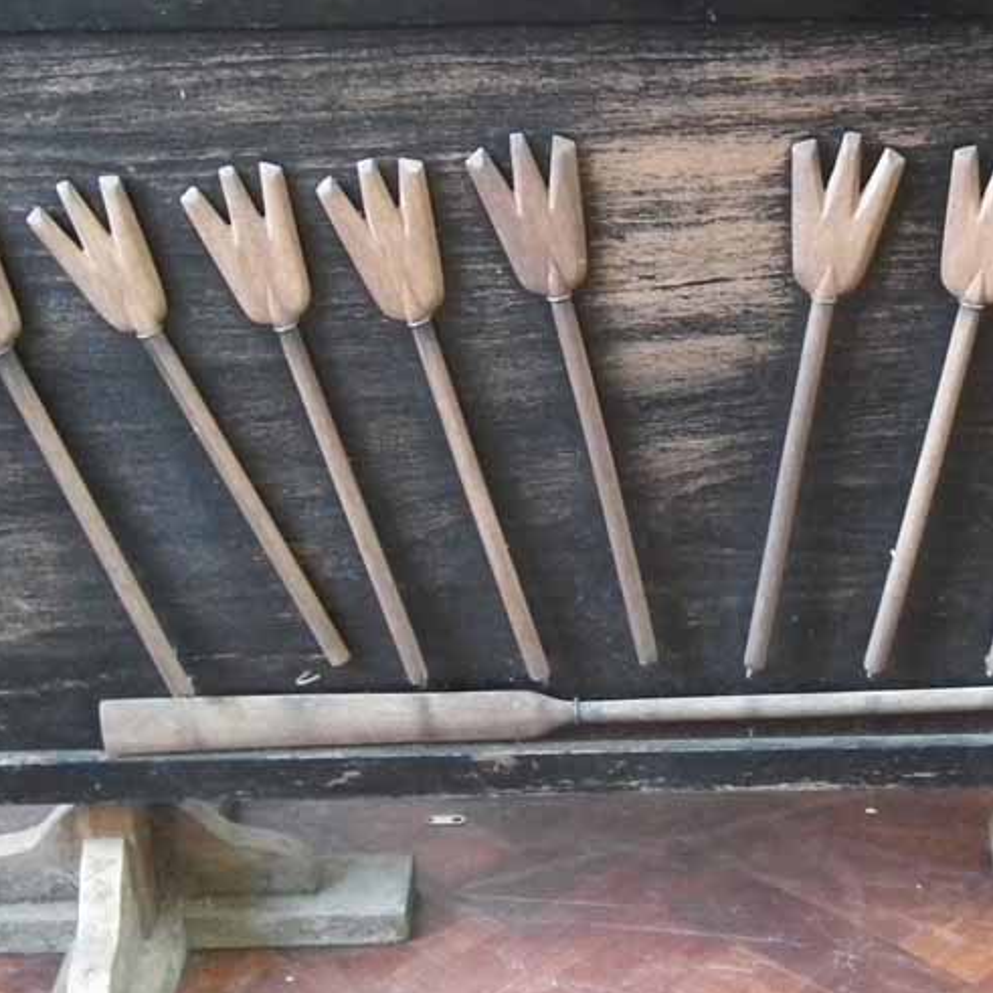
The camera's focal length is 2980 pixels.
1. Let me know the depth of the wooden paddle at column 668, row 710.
about 2.46 m
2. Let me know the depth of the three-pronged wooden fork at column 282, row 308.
about 2.31 m
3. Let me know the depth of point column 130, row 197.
about 2.29 m
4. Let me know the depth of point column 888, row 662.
about 2.46 m
